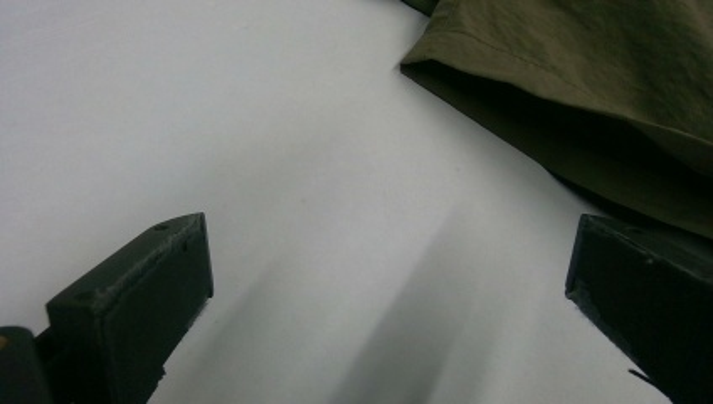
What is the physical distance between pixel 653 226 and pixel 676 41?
0.317ft

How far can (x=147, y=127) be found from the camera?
142 mm

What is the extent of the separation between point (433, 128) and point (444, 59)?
0.130 ft

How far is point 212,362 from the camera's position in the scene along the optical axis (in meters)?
0.107

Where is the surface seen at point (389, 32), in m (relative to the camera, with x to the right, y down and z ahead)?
(0.019, -0.099, 0.213)

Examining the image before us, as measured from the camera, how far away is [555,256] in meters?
0.158

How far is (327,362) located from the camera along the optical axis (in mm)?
114

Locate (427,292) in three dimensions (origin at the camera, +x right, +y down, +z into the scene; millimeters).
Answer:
(26, 33, 135)

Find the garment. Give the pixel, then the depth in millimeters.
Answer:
(591,76), 201 millimeters

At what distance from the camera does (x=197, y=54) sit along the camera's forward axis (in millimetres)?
168

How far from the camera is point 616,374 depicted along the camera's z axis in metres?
0.136

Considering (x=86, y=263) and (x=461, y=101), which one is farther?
(x=461, y=101)

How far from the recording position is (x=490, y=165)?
177mm

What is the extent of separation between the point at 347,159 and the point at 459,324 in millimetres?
79

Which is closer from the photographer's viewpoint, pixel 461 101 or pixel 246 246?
pixel 246 246

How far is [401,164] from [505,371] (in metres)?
0.090

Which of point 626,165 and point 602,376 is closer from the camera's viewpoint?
point 602,376

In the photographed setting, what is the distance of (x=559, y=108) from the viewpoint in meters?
0.188
